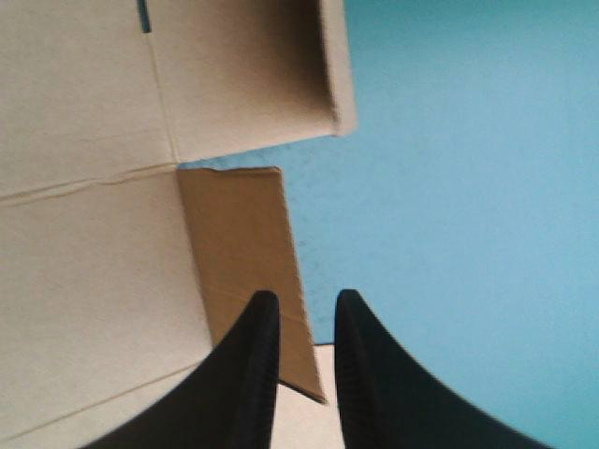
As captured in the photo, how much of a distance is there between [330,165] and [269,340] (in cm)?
17.7

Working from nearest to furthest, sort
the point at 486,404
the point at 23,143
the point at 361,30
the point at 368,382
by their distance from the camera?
the point at 368,382, the point at 23,143, the point at 361,30, the point at 486,404

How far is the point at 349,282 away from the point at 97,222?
14.4 cm

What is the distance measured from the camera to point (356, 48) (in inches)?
10.41

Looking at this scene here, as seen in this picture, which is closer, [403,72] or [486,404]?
[403,72]

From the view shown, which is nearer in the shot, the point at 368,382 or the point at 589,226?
the point at 368,382

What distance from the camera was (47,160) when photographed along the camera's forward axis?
0.19 meters

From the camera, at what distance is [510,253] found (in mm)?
344

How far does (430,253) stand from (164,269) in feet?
0.57

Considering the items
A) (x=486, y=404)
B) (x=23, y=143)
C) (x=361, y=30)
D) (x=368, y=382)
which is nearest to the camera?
(x=368, y=382)

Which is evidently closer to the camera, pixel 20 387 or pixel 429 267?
pixel 20 387

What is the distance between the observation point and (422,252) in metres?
0.30

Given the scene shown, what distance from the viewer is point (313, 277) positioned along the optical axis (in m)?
0.26

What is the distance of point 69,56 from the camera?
0.19m

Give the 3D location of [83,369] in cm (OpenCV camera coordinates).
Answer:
(-9.7, 7.5, 21.2)

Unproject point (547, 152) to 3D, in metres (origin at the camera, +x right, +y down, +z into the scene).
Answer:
(0.189, -0.039, 0.354)

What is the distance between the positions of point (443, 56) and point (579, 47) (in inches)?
5.64

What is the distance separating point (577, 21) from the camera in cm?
35.6

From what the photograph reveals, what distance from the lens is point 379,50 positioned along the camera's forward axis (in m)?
0.27

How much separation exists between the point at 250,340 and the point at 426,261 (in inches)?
9.21

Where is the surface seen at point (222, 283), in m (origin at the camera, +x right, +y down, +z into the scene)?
(-0.036, 0.039, 0.220)

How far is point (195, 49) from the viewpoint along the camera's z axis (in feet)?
0.72

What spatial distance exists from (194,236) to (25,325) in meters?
0.08
